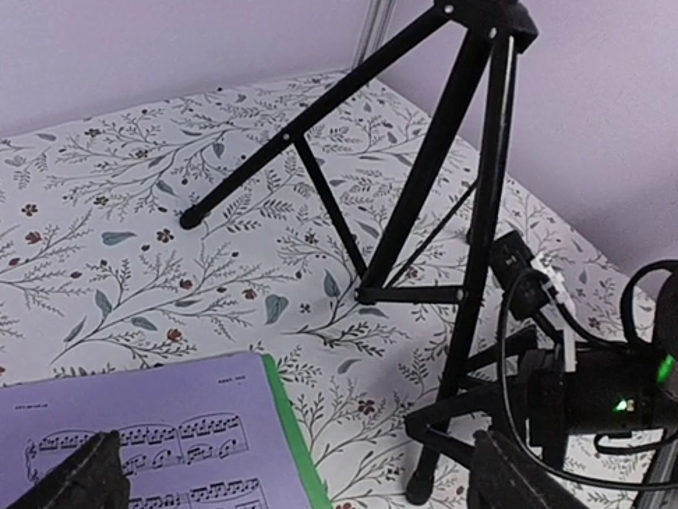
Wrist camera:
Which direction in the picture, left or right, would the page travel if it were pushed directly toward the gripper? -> right
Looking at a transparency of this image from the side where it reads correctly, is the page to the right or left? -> left
